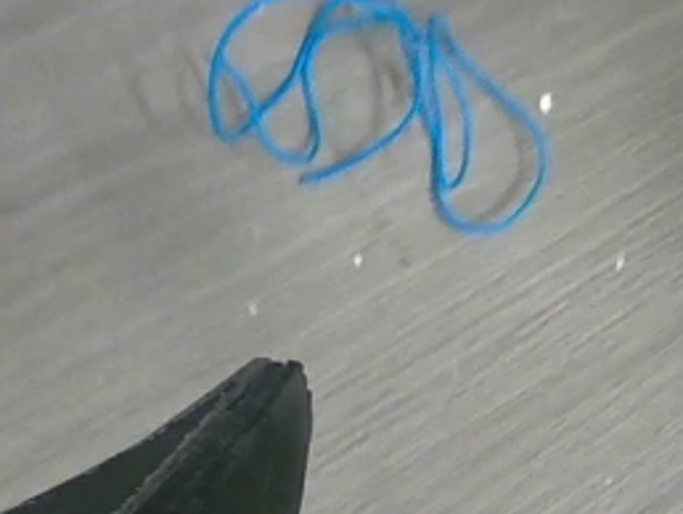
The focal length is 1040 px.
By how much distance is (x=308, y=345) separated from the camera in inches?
12.56

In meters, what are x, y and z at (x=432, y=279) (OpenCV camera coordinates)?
(0.029, 0.007, 0.329)

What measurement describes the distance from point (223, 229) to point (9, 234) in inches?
2.18

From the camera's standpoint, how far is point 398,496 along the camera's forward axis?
0.335 m

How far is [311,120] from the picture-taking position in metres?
0.311

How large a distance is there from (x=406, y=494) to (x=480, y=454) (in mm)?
28

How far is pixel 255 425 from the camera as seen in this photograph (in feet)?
0.402

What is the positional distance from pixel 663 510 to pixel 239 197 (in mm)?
193

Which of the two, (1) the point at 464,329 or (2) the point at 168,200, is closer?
(2) the point at 168,200

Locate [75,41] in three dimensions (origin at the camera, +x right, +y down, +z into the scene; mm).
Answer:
(-68, -57, 289)

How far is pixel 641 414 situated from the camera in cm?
36.1

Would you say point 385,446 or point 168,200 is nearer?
point 168,200

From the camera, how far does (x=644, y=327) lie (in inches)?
14.05

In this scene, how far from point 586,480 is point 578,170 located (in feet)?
0.357

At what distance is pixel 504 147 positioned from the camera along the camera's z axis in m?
0.331

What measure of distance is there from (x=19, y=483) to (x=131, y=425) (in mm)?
32

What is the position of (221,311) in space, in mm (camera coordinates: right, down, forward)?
(-33, 16, 310)

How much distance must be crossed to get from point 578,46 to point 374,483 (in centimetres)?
15.6

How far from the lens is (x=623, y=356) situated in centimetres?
35.5

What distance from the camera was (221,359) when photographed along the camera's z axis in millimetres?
312
